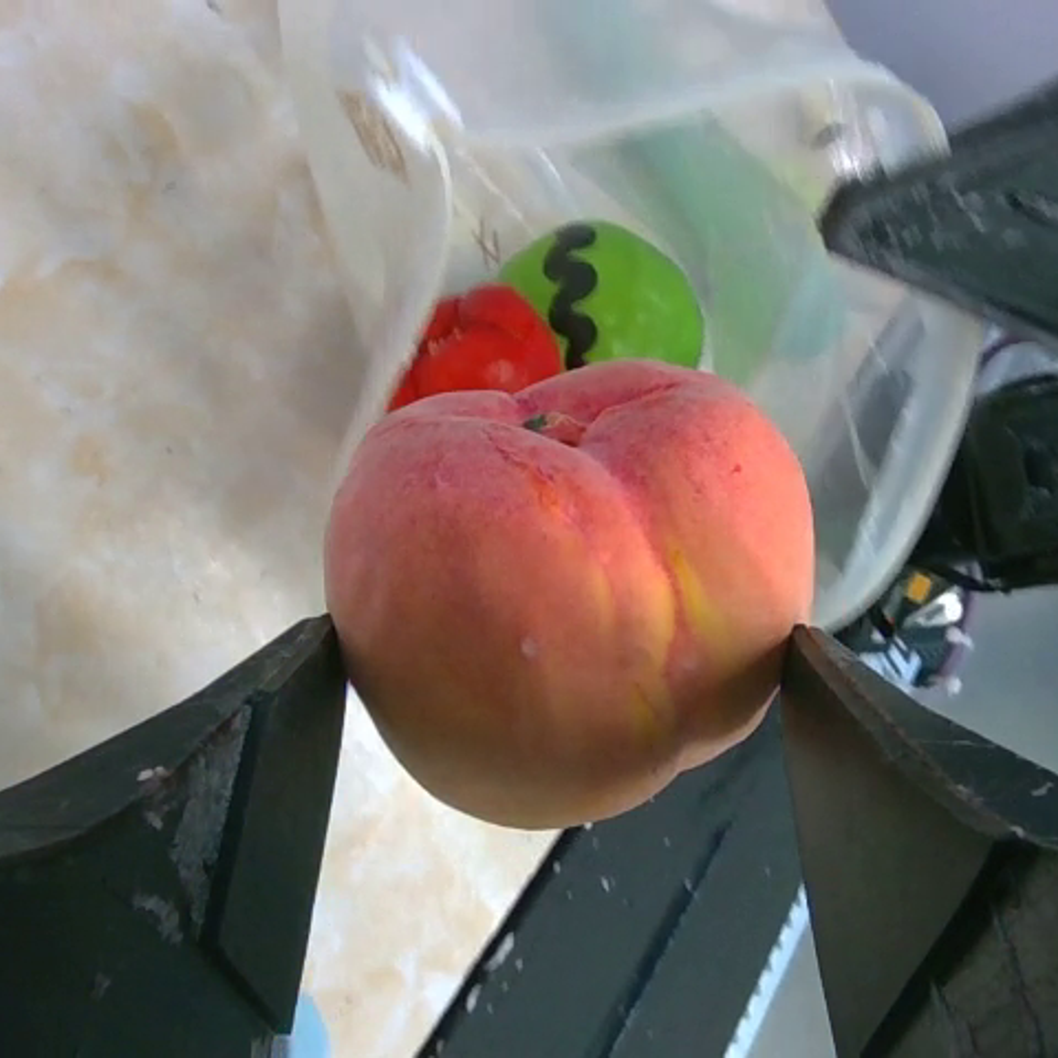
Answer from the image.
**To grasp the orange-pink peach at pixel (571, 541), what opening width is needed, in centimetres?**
6.9 centimetres

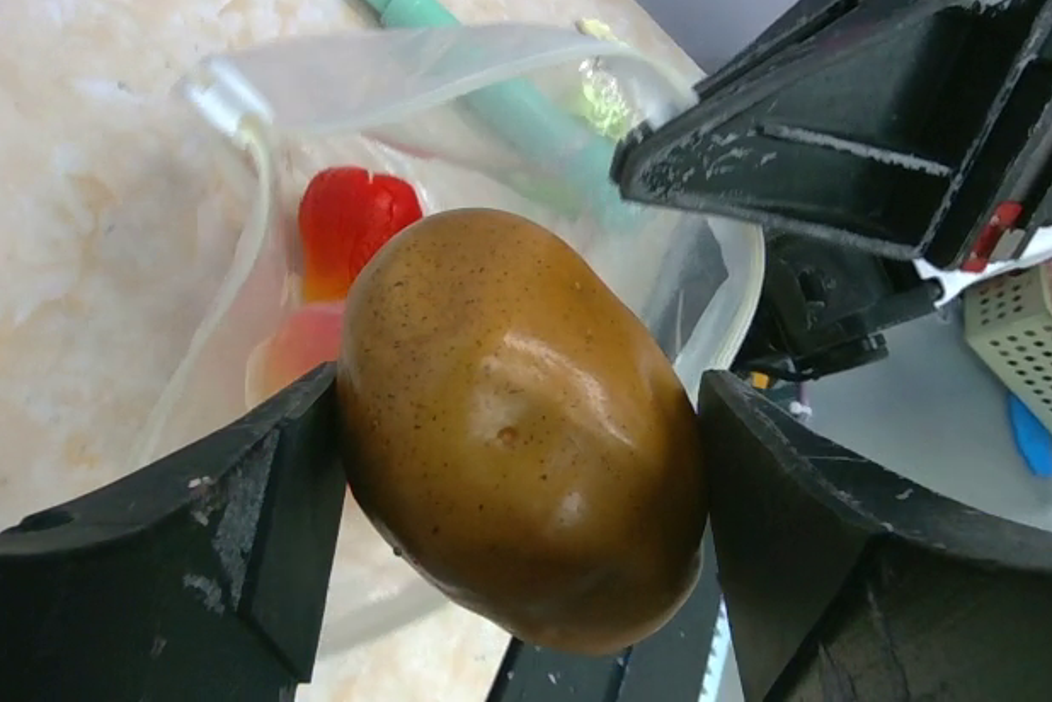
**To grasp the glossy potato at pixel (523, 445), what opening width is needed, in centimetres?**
7.6 centimetres

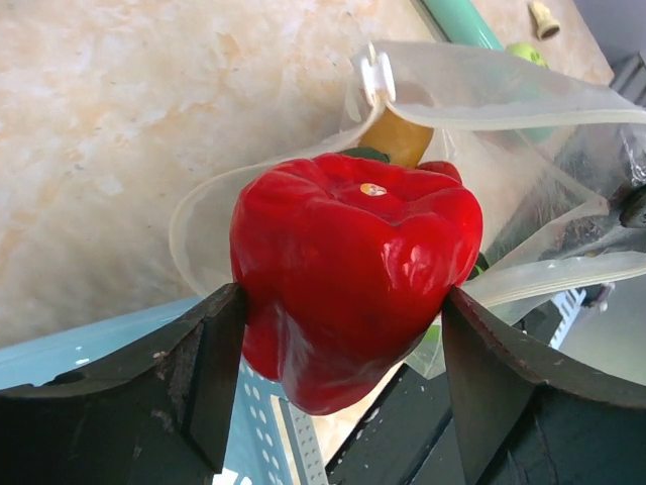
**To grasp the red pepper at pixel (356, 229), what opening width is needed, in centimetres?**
6.4 centimetres

